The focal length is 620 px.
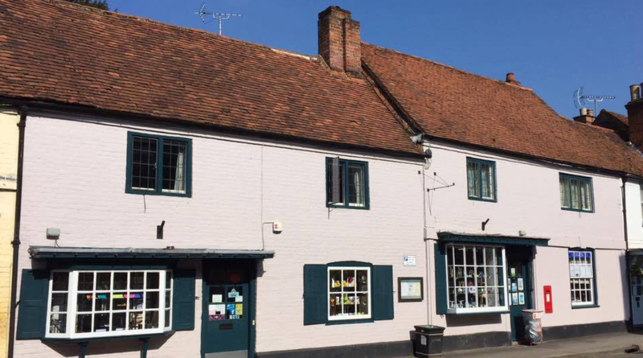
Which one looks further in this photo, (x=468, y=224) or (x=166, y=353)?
(x=468, y=224)

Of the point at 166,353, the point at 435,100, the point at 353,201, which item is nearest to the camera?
the point at 166,353

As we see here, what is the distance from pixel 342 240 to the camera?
1521 centimetres

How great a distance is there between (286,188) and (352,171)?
7.16ft

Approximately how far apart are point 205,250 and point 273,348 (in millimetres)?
2853

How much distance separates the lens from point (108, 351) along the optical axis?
11789 millimetres

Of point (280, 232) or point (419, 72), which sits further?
point (419, 72)

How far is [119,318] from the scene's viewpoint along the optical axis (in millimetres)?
11898

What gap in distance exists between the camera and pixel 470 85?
73.1ft

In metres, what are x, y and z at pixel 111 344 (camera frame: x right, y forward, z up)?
(-4.01, 11.82, -3.16)

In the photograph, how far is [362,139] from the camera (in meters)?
16.2

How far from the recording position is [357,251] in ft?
50.6

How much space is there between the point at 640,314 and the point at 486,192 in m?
8.90

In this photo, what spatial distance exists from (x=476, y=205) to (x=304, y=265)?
6.16 metres

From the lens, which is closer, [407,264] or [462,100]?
[407,264]

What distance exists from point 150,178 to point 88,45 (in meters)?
3.78

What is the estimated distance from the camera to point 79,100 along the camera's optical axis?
12.1 m

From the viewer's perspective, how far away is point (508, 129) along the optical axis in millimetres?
20484

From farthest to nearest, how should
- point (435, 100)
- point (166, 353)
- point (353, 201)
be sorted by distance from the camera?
point (435, 100) → point (353, 201) → point (166, 353)

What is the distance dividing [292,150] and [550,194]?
9900mm

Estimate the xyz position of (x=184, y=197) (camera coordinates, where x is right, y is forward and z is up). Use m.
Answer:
(-2.88, 13.03, -0.39)

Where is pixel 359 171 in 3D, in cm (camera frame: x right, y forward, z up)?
(99, 1605, 19)

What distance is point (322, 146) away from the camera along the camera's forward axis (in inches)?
603
